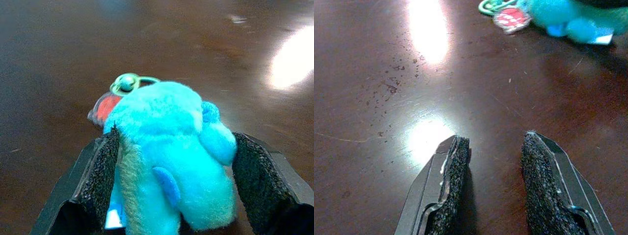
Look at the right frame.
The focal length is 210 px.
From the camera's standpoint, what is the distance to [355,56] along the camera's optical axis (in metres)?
0.157

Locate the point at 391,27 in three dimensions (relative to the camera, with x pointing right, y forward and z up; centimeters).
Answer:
(-7.0, 18.1, 7.9)

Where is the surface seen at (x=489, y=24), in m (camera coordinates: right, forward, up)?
(0.017, 0.190, 0.086)

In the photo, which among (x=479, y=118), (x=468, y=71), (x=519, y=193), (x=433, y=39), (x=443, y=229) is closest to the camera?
(x=443, y=229)

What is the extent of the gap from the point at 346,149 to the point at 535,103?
118 mm

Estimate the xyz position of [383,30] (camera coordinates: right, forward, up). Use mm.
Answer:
(-76, 178, 75)

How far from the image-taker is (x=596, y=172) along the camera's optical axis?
11.3 cm

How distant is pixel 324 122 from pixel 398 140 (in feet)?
0.158

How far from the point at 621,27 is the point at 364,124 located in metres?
0.192

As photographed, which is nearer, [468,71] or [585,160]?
[585,160]

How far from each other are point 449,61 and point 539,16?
0.091 meters

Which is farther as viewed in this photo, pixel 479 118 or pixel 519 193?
pixel 479 118

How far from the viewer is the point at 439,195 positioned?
0.226ft

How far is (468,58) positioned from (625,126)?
0.117m

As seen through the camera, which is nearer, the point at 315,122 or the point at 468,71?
the point at 315,122

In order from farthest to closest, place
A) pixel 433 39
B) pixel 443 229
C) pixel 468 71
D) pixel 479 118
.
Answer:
pixel 433 39
pixel 468 71
pixel 479 118
pixel 443 229

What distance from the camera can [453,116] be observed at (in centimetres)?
13.0

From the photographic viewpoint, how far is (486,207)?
101 mm

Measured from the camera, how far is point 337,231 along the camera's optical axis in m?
0.092

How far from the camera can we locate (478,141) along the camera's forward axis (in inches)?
4.79

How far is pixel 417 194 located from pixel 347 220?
0.166ft

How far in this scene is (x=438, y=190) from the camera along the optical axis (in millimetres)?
71

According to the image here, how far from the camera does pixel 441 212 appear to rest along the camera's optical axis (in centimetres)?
6.7
